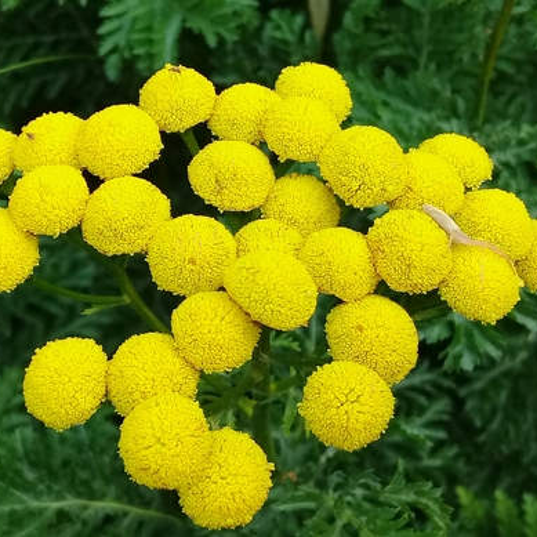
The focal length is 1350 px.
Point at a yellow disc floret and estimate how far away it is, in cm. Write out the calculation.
Pixel: (229, 483)
Endpoints: (203, 526), (251, 439)
Size in the image = √((251 − 203)² + (526 − 439)²) = 99 px
Physical size ≈ 1.0 cm
Distance = focal length × physical size / size in the image = 1350 × 1.0 / 99 = 13.6 cm
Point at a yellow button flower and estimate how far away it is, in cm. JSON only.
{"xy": [347, 405], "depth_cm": 13.8}
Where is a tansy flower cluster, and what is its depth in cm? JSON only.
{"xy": [246, 262], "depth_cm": 14.0}
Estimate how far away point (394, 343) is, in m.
0.142
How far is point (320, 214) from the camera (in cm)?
15.3
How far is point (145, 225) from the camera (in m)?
0.150
